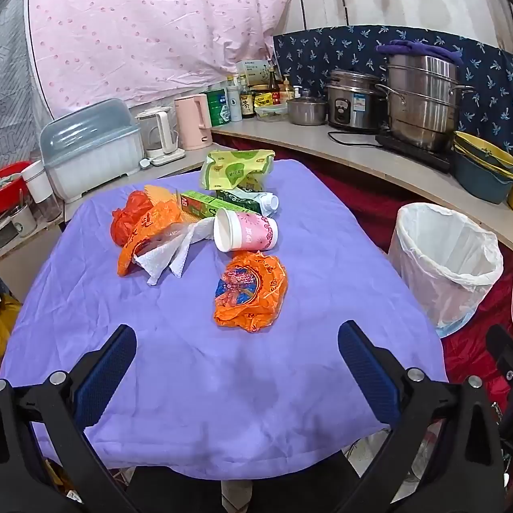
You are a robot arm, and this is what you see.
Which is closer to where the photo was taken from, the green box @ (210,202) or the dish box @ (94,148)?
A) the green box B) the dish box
A
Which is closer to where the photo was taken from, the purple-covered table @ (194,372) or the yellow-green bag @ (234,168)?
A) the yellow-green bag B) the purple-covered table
B
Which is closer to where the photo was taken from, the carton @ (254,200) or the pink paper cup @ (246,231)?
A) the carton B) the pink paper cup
B
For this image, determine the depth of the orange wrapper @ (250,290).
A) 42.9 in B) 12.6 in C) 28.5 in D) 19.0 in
B
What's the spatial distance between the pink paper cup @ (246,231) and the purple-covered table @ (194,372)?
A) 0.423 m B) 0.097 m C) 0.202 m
C
